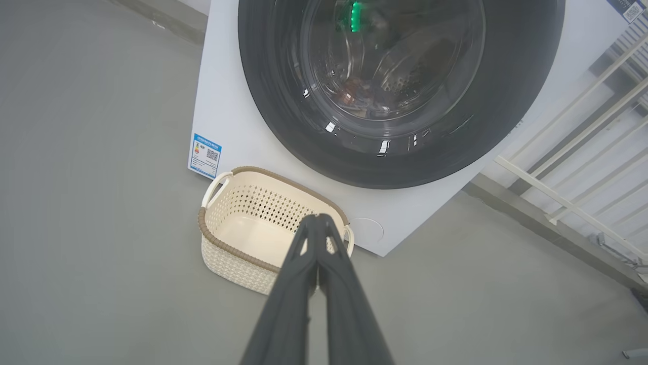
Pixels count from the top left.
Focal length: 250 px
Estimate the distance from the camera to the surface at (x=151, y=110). 71.3 centimeters
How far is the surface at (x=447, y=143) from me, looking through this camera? 42.5 centimeters
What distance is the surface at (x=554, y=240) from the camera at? 130.7 centimeters
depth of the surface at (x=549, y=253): 127.4 centimeters
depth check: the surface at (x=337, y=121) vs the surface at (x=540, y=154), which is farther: the surface at (x=540, y=154)
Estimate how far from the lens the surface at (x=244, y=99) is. 47.5 centimeters
